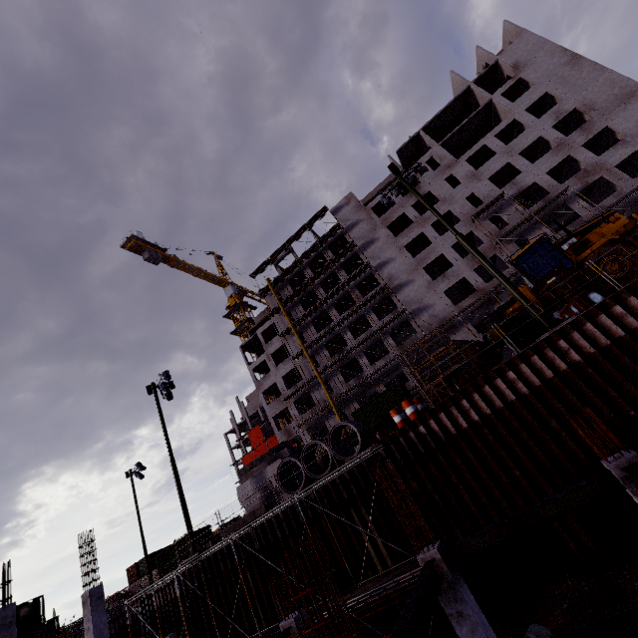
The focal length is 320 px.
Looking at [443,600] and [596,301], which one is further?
[596,301]

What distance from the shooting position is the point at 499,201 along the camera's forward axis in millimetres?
36406

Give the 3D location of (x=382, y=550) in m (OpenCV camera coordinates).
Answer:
(2.54, 9.29, 12.79)

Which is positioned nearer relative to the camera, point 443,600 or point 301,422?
point 443,600

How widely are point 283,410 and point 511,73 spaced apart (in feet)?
175

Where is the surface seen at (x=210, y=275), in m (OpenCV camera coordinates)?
(-22.78, -9.13, 67.19)

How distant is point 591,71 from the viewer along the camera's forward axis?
114 ft

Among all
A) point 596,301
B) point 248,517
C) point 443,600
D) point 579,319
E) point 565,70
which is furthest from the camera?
point 565,70

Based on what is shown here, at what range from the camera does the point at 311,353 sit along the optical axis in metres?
44.0

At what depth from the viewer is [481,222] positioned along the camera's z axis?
3684 cm

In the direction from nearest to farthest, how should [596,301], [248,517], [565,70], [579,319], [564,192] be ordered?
[579,319], [248,517], [596,301], [564,192], [565,70]

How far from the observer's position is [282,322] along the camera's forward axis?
47531mm

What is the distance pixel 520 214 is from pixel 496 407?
31424mm

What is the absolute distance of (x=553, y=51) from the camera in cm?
3722

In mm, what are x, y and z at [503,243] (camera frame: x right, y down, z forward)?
(20416, -8309, 35219)

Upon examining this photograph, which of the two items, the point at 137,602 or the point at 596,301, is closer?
the point at 596,301

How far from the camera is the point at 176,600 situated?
87.7 ft

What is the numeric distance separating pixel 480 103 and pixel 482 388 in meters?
46.0

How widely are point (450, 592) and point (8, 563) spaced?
12.4 meters

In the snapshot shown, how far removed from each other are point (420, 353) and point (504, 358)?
103ft

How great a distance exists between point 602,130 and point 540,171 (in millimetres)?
6566

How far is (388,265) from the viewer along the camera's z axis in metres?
41.3

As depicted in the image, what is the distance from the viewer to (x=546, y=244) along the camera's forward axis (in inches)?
650
